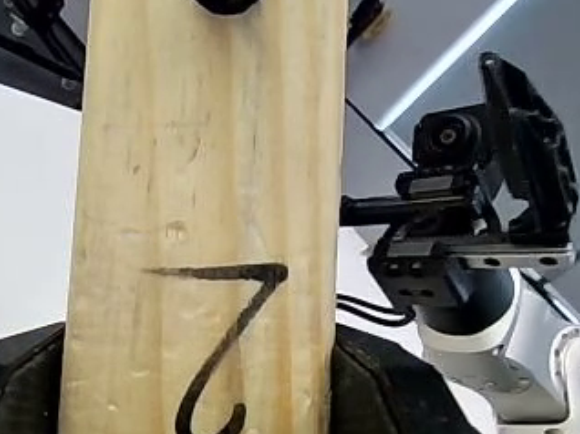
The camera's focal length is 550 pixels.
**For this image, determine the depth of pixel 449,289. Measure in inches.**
10.4 inches

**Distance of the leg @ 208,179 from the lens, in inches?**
3.2 inches

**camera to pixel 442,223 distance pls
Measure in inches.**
10.3 inches

